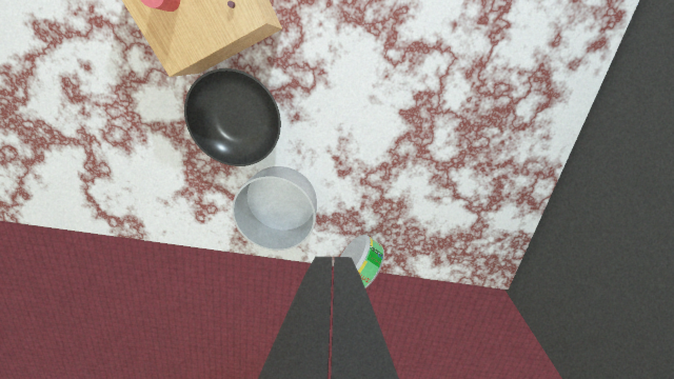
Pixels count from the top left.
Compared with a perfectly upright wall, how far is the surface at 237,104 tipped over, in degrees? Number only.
90

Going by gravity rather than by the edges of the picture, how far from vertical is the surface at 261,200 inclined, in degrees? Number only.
90

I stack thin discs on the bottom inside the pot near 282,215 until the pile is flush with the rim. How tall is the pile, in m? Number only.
0.050

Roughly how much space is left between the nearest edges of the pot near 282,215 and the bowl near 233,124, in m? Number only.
0.016

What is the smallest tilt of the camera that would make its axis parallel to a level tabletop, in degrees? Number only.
66

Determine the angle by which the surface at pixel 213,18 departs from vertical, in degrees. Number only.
90

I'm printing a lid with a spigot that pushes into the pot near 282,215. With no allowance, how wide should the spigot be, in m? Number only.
0.114

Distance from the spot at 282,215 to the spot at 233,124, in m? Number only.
0.157

